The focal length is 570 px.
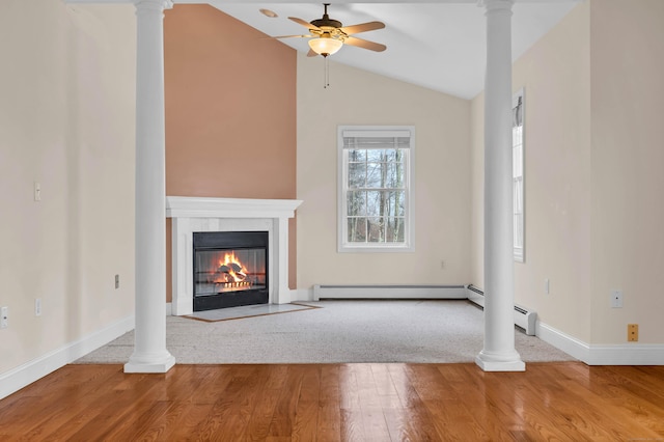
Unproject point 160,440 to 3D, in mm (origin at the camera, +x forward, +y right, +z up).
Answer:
(2695, -812, -1038)

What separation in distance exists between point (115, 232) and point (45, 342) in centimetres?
145

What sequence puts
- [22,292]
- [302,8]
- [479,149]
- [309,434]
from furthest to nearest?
[479,149] → [302,8] → [22,292] → [309,434]

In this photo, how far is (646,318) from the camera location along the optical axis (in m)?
4.11

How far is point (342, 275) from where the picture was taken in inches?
304

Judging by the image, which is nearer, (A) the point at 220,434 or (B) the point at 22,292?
(A) the point at 220,434

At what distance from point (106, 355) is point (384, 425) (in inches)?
103

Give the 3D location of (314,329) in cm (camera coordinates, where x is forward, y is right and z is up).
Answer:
(559, -17, -106)

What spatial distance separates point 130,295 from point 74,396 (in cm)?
224

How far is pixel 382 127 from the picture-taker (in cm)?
775

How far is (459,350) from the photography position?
468 centimetres

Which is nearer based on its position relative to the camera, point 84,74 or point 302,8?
point 84,74

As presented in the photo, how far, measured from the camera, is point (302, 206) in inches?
302

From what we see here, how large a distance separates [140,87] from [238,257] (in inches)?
136

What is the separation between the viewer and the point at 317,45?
17.1 feet

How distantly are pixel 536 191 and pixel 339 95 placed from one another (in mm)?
3397

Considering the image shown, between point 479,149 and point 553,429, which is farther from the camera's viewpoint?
point 479,149

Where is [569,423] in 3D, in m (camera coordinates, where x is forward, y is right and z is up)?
(2.91, 1.21, -1.03)

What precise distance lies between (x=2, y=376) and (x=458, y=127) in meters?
6.17

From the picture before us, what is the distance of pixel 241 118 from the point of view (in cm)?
722

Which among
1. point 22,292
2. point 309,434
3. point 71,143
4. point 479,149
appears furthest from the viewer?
point 479,149

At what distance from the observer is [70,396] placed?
340cm

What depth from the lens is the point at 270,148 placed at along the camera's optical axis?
24.4 ft
